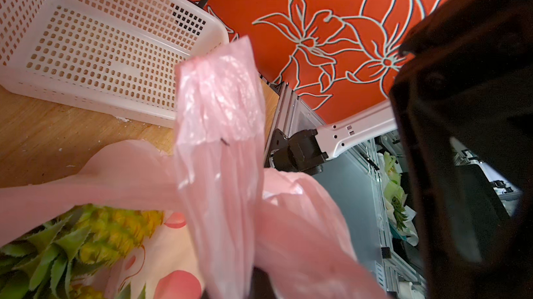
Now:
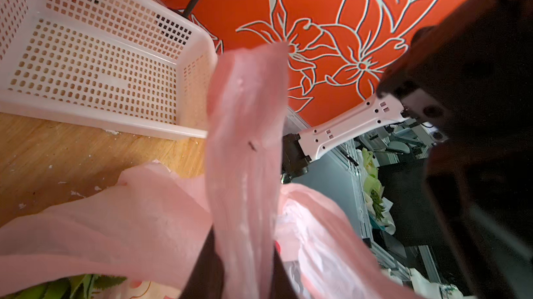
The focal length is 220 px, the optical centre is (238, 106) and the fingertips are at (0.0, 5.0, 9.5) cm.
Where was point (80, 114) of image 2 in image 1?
[91, 99]
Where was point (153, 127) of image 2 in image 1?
[164, 115]
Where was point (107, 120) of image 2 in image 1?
[118, 106]
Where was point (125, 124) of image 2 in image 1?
[135, 111]
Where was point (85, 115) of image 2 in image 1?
[97, 100]
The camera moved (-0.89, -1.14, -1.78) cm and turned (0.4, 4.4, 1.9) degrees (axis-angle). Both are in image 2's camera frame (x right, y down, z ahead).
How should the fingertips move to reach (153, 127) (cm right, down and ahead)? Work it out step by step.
Match in image 1: (164, 115)
Lens distortion: small
Corrected for the turn = (164, 115) rotated by (-0.4, -4.4, -1.9) degrees = (145, 120)
Shift in x = 145 - 153 = -8 px, too small to triangulate
Estimated depth ≈ 31.7 cm
Right of the camera ≈ -12.3 cm
Down from the camera ≈ 2.8 cm
From the fingertips = (right, down, depth) - fingertips = (-12.3, 2.8, 31.7) - (0.0, 5.0, 9.5) = (-12.3, -2.2, 22.2) cm
Would the fingertips close on that exact spot? no
